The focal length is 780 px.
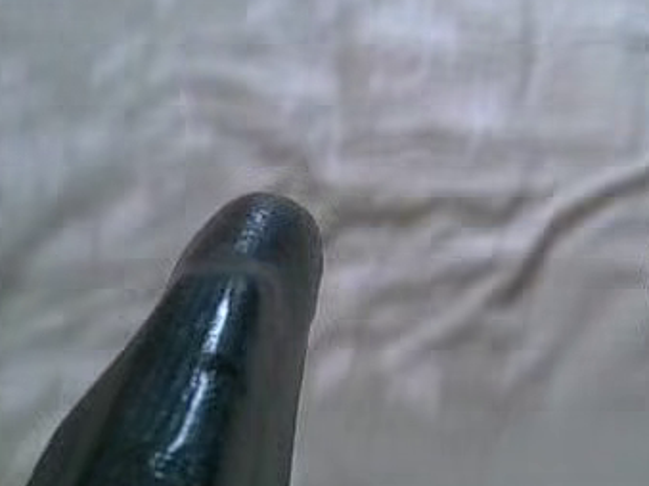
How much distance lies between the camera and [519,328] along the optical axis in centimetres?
40.8

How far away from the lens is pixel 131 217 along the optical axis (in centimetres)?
46.4

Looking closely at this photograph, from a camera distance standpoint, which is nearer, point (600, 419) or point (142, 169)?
point (600, 419)

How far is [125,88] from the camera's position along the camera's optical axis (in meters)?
0.532

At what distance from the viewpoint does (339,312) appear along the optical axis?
1.374ft

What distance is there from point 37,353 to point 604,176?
0.340 m

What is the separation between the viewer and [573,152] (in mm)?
488

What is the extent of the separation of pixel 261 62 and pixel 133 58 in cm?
8.8

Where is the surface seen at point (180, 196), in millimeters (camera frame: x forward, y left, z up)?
(473, 84, 28)

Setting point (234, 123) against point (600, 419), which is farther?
point (234, 123)

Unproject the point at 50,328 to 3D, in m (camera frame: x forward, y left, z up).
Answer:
(0.420, 0.139, -0.043)

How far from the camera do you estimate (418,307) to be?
419 millimetres

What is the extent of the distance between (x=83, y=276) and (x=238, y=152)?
12.0cm

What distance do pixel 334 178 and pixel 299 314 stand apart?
38.9 cm

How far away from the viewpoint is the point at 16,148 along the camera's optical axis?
1.635 ft

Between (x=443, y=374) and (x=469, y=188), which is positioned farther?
(x=469, y=188)

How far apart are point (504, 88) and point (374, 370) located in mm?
241

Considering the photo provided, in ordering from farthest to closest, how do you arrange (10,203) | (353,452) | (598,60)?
(598,60)
(10,203)
(353,452)

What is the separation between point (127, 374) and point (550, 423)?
34.1 centimetres

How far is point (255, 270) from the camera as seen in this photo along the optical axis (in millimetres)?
80

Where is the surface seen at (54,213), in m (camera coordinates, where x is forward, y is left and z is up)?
(0.466, 0.153, 0.018)

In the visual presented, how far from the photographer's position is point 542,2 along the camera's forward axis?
0.594 m

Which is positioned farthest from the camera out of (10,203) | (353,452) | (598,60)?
(598,60)
